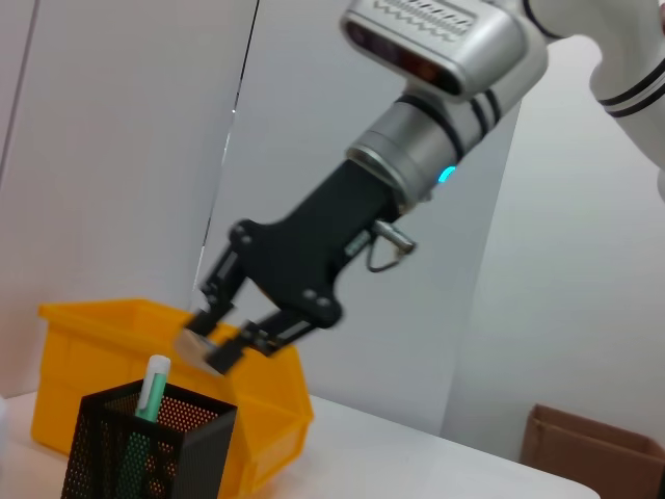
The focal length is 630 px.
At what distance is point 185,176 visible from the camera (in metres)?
0.87

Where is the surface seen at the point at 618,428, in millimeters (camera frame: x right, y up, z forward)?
(1267, -764, 2765)

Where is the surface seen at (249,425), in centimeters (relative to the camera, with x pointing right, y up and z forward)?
(-7.2, -16.4, 60.1)

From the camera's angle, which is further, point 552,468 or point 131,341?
point 552,468

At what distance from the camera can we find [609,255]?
279.9cm

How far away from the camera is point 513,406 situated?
2912 mm

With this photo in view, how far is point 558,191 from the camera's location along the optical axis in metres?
2.82

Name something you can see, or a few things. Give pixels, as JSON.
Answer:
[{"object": "eraser", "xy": [203, 347]}]

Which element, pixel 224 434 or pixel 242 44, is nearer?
pixel 224 434

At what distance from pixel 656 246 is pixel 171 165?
2.52 m

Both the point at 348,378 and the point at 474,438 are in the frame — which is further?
the point at 474,438

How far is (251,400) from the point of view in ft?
1.99

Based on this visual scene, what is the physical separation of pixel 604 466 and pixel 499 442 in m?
0.55

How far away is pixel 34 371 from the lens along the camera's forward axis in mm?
663

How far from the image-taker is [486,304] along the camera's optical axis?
292.3cm

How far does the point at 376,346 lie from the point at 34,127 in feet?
1.77

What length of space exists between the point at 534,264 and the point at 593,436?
77.0 centimetres

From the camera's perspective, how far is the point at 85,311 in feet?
1.88
